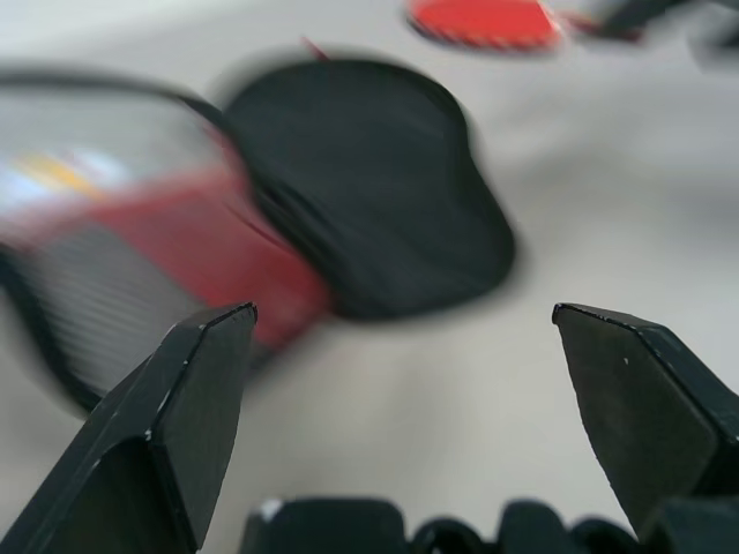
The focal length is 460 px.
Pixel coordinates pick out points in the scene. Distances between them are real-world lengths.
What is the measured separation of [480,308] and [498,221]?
63 millimetres

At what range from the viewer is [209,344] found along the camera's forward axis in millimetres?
75

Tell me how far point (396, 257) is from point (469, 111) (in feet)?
0.527

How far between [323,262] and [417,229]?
0.184 feet

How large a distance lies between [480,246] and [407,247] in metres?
0.039

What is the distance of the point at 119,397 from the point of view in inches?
2.47

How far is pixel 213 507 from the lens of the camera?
7.4cm

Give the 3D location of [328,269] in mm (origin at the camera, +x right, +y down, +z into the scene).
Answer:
(-19, -6, 215)

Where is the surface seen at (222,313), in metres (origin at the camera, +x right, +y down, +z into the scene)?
(-0.028, 0.006, 0.087)

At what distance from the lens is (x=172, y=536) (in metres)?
0.065

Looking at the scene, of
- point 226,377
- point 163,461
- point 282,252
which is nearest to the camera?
point 163,461

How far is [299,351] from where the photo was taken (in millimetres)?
192

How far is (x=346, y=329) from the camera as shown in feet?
0.662

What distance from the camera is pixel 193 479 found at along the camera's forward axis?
6.7 centimetres

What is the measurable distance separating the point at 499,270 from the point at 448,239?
3.1 centimetres

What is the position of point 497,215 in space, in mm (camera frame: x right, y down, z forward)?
(72, -38, 255)

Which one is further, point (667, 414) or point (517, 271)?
point (517, 271)

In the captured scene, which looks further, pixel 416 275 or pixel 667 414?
pixel 416 275

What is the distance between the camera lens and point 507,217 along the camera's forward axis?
255 mm

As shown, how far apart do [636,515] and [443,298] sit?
145 mm

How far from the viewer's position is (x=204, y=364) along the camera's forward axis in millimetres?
73

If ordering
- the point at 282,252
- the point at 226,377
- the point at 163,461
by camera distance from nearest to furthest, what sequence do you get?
the point at 163,461
the point at 226,377
the point at 282,252

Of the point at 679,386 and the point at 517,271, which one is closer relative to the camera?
the point at 679,386
